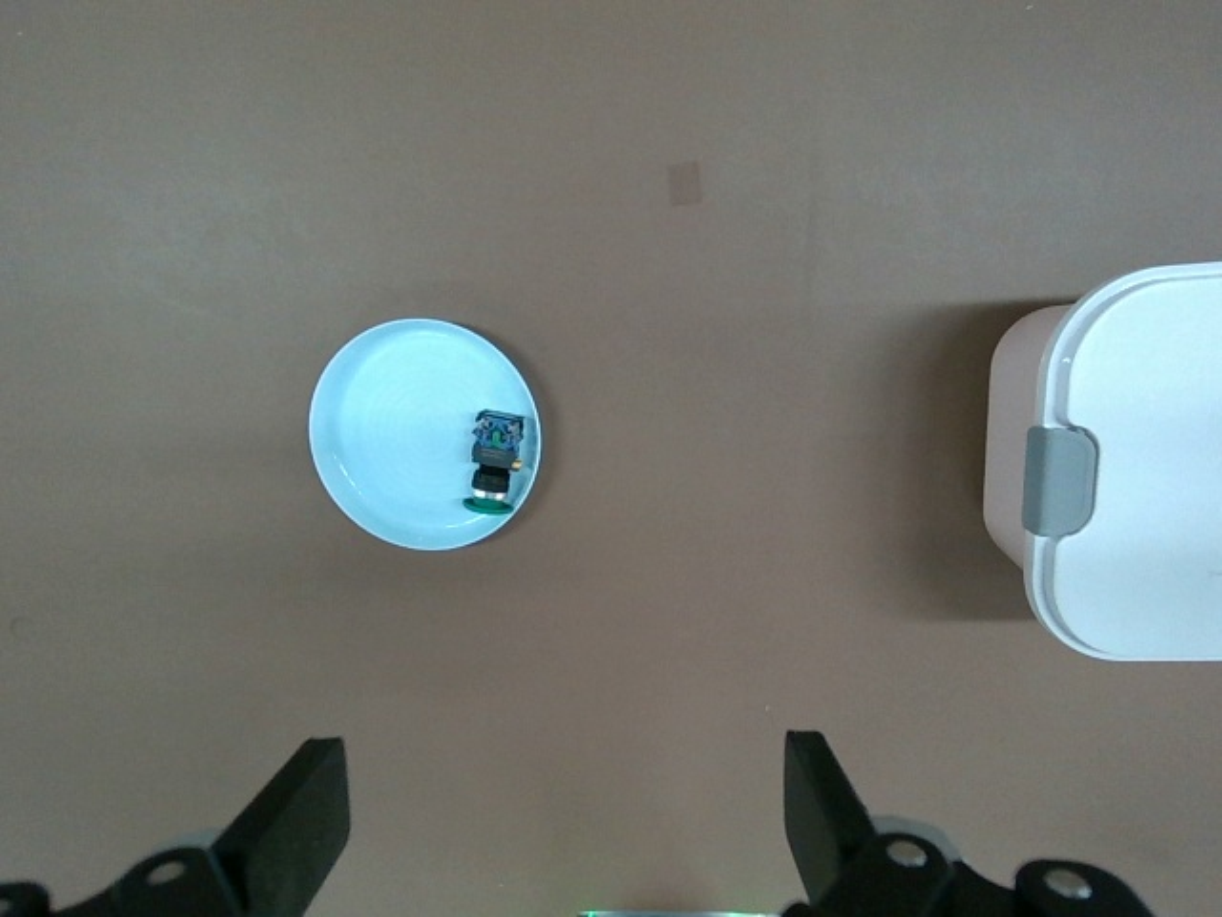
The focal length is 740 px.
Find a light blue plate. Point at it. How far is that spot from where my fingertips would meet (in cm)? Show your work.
Where the fingertips would meet: at (570, 746), depth ≈ 16.4 cm
Light blue plate: at (394, 451), depth ≈ 60.3 cm
Ahead = object depth − fingertip depth = 60.3 − 16.4 = 43.9 cm
Right of the fingertips ≈ -17.1 cm
Down from the fingertips ≈ -7.4 cm
Distance = √(ahead² + right² + down²) = √(43.9² + (-17.1)² + (-7.4)²) = 47.7 cm
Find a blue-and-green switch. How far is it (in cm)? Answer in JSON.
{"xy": [497, 459], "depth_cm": 57.1}
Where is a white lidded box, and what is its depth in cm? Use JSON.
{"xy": [1146, 480], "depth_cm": 44.1}
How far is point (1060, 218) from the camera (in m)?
0.541
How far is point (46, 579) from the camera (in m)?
0.645
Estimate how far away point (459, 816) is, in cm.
67.2
